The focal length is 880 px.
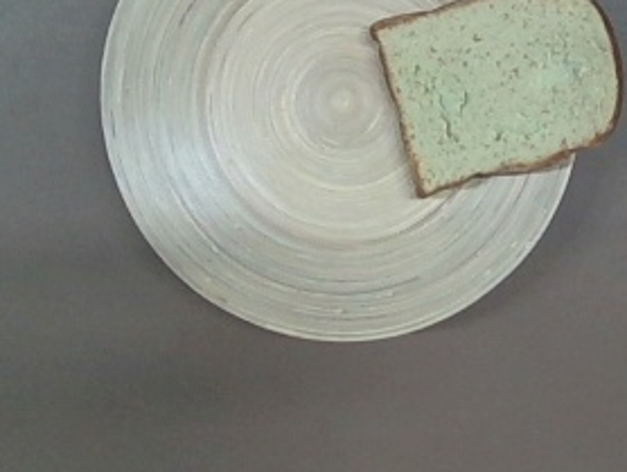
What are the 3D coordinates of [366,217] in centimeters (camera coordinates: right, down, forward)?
(3.6, -1.2, 58.4)

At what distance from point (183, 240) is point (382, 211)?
131 millimetres

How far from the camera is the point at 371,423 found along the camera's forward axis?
0.622m

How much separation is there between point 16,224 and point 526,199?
0.352m

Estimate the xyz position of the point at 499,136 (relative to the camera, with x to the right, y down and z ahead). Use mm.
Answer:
(114, -61, 526)

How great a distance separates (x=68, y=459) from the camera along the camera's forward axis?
0.660 meters

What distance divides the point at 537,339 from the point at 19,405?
37.0 centimetres

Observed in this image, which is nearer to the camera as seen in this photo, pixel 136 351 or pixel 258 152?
pixel 258 152

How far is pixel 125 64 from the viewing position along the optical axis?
56.5 cm

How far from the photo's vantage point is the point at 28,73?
2.020 ft

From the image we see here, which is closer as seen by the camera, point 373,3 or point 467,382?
point 373,3

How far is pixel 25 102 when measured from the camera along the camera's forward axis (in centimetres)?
62.0

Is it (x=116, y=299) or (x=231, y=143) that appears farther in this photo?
(x=116, y=299)

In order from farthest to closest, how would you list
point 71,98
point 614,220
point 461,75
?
1. point 71,98
2. point 614,220
3. point 461,75

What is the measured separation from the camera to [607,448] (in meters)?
0.597

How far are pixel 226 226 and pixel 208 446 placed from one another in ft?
0.538

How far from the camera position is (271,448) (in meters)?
0.636

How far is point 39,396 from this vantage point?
65.5cm

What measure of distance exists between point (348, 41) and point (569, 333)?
0.247m

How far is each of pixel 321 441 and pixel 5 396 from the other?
0.227 metres

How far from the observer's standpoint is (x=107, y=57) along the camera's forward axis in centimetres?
56.2

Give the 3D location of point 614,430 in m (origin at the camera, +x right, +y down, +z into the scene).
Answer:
(0.209, 0.135, 0.594)

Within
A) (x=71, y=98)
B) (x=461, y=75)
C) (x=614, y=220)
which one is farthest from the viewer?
(x=71, y=98)
